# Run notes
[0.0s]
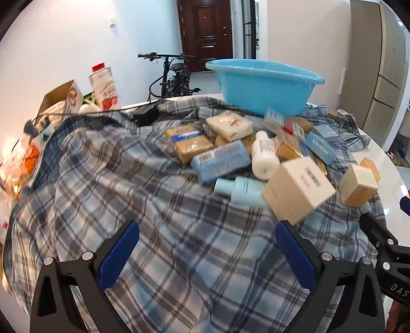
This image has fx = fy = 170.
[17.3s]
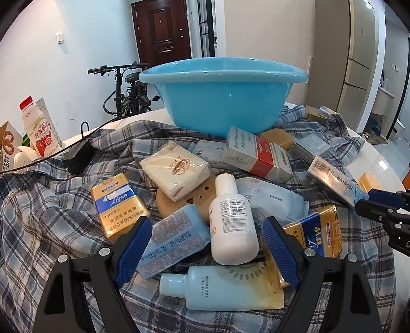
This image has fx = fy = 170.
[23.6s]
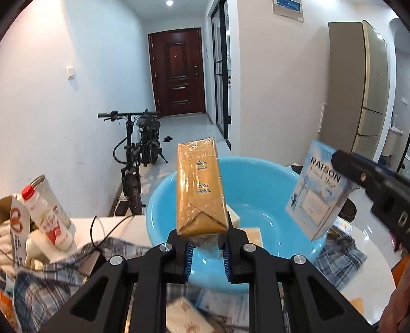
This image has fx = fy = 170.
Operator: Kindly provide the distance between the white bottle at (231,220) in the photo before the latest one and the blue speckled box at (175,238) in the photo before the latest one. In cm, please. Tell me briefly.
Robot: I get 5.1 cm.
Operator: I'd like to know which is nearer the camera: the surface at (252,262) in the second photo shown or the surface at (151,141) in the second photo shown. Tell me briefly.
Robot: It looks like the surface at (252,262) in the second photo shown is nearer.
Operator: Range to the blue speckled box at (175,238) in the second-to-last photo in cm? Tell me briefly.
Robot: Its depth is about 13.0 cm.
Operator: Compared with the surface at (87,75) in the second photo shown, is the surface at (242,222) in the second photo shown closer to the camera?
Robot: yep
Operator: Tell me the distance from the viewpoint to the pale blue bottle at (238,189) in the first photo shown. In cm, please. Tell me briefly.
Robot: 20.0 cm, roughly.
